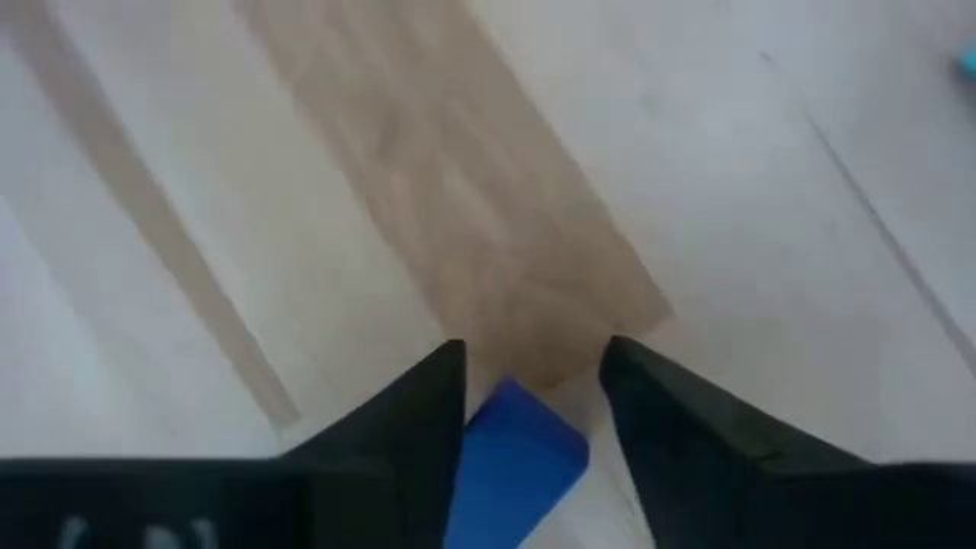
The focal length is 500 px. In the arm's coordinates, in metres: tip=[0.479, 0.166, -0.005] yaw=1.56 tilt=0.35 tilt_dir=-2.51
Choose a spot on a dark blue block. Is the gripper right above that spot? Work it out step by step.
Dark blue block: at (519, 449)
Going straight down, the gripper lands at: (543, 362)
Error right in the picture ≈ -0.003 m
Error up in the picture ≈ -0.013 m
Picture right, in the arm's axes = (cos(yaw), sin(yaw)) = (cos(1.56), sin(1.56)) = (0.011, 1.000)
Picture up, in the arm's axes = (-sin(yaw), cos(yaw)) = (-1.000, 0.011)
Move = error right · picture right + error up · picture up = -0.003 · (0.011, 1.000) + (-0.013) · (-1.000, 0.011) = (0.013, -0.003) m
Target = tip + move = (0.479, 0.166) + (0.013, -0.003) = (0.492, 0.163) m
Length of the move = √(0.013² + (-0.003)²) = 0.013 m
Lined up (within 0.02 m)? 0.013 < 0.02, so yes
